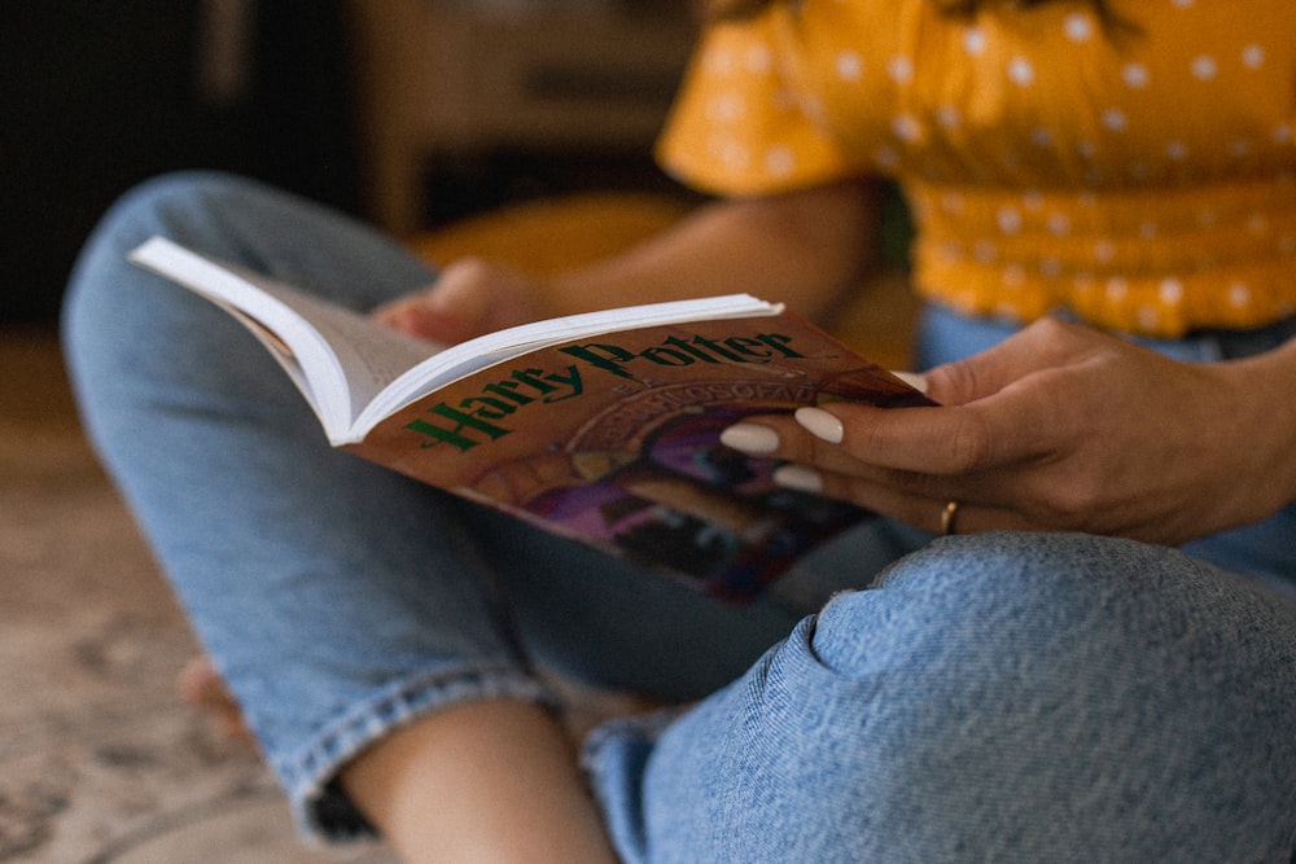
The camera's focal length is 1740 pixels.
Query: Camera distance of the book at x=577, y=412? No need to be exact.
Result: 46cm
